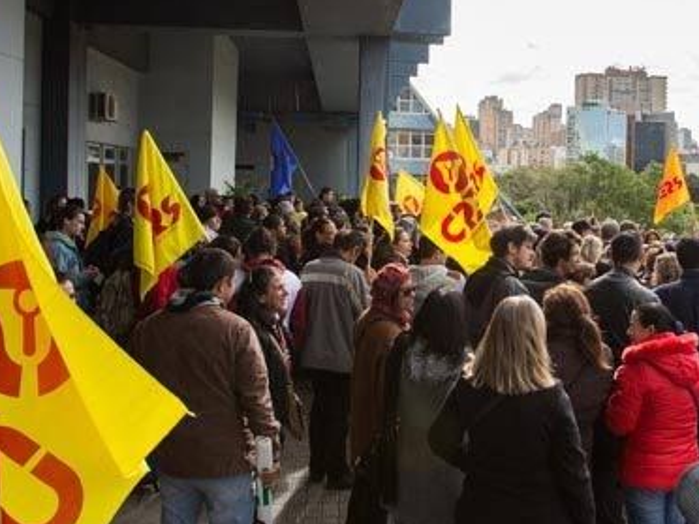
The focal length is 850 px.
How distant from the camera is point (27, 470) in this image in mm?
2472

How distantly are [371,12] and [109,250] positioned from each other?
683 cm

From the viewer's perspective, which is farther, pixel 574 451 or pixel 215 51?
pixel 215 51

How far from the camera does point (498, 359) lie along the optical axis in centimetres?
343

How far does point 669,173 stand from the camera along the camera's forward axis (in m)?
12.6

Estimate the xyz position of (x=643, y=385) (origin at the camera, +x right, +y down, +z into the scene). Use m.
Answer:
(1.48, 0.63, 4.15)

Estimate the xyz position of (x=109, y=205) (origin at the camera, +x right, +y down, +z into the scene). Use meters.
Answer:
(-2.68, -0.66, 10.33)

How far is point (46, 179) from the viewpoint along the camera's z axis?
47.2 feet

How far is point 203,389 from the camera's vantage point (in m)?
3.99

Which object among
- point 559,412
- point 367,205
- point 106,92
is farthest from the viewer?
point 106,92

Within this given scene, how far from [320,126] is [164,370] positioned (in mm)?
33722

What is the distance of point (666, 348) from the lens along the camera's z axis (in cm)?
410

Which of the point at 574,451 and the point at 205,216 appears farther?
the point at 205,216

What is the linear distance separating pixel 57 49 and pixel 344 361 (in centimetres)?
999

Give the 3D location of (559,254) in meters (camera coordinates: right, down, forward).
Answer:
(1.52, -0.05, 6.05)

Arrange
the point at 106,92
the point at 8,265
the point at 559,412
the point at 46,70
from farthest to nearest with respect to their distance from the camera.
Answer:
1. the point at 106,92
2. the point at 46,70
3. the point at 559,412
4. the point at 8,265

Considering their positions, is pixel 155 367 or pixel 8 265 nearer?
pixel 8 265

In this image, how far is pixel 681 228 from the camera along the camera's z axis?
63066 millimetres

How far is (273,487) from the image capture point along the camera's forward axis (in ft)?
21.4

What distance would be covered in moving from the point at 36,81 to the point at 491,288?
1049 centimetres

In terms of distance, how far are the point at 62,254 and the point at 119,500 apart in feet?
18.0

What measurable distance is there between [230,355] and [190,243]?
2.59m

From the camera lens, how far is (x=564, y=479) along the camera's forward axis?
3366mm
